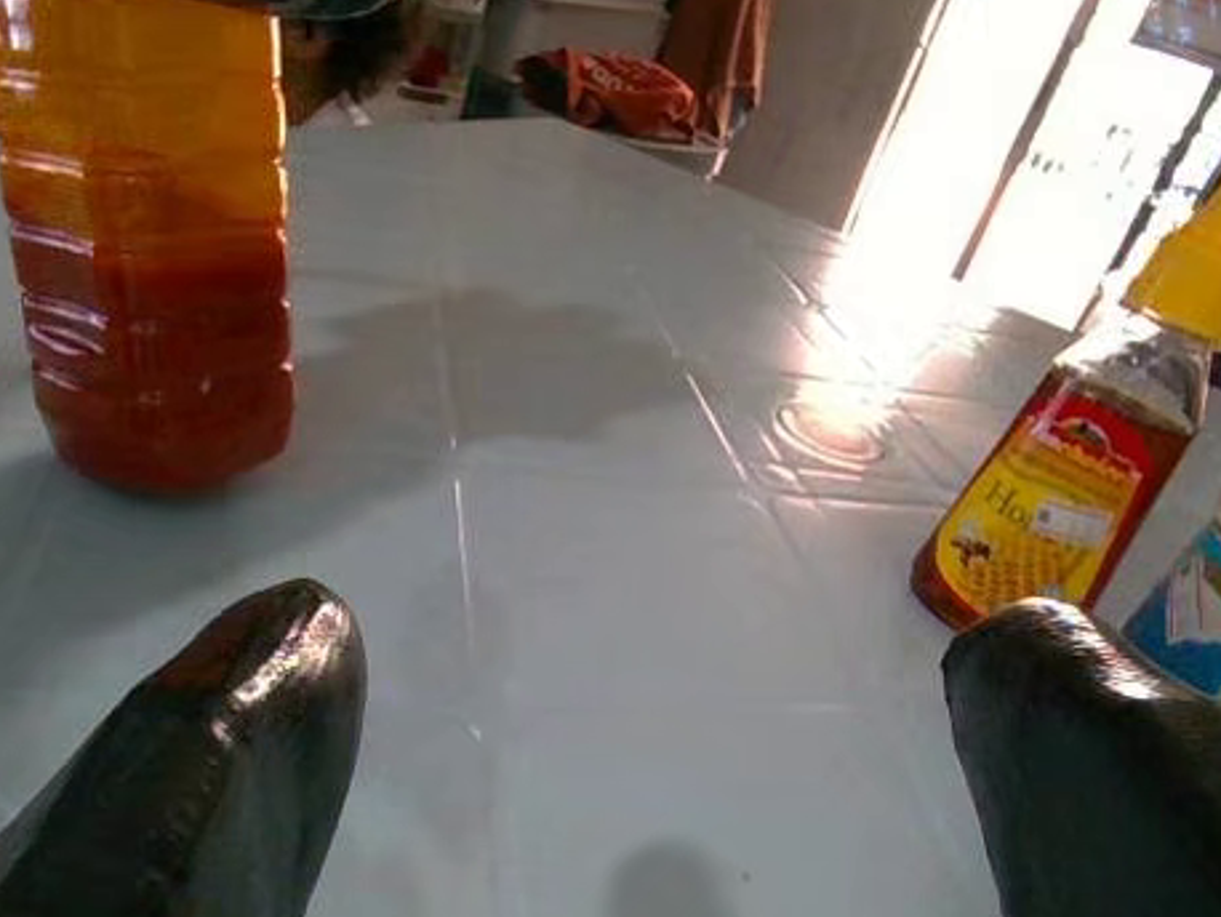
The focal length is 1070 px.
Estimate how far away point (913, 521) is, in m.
0.410
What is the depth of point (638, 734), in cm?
25.9
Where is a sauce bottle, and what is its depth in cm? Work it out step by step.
Pixel: (1046, 515)
Opposite edges: (1072, 345), (1193, 431)
Size in pixels = sqrt((1193 - 1072)^2 + (431 - 345)^2) = 148 px
Actual size: about 4.1 cm
Distance from the camera = focal length * actual size / size in pixels = 1070 * 4.1 / 148 = 29.6 cm
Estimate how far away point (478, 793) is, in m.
0.229
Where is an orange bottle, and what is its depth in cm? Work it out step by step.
Pixel: (131, 99)
Opposite edges: (12, 231), (283, 211)
Size in pixels = sqrt((283 - 12)^2 + (231 - 211)^2) = 272 px
Actual size: about 5.9 cm
Distance from the camera = focal length * actual size / size in pixels = 1070 * 5.9 / 272 = 23.2 cm
